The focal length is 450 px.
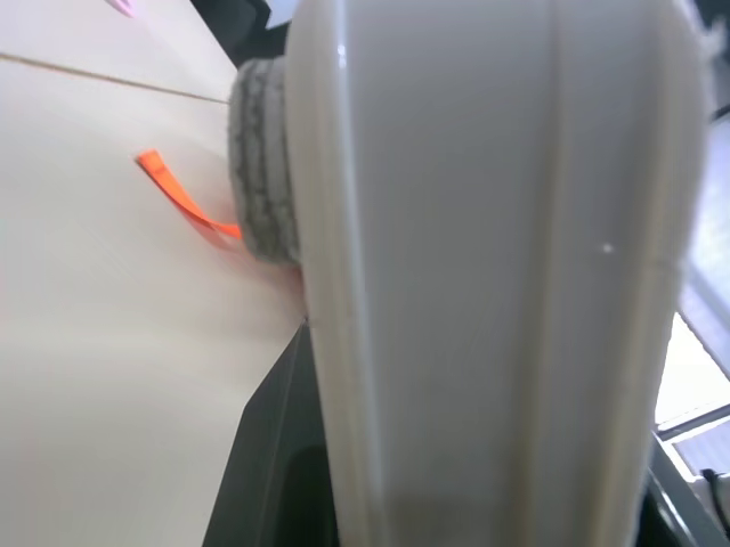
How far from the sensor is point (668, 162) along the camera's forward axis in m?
0.05

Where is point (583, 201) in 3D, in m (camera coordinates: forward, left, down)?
(0.048, -0.023, -0.008)

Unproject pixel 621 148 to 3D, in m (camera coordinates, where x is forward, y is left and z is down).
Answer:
(0.047, -0.027, -0.013)

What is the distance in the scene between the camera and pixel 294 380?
0.07 m

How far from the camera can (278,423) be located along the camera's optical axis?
6.2 cm

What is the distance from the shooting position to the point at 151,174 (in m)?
0.28

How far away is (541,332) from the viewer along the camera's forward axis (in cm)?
5.2

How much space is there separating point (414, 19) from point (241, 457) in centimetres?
5.7

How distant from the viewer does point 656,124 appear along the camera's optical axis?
0.05m

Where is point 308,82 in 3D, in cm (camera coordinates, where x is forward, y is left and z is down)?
(4.6, 0.6, -2.0)

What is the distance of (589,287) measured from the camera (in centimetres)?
5.0

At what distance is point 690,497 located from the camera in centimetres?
6.0

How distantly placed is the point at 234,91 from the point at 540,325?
4.4cm

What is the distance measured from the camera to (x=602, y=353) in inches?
2.05
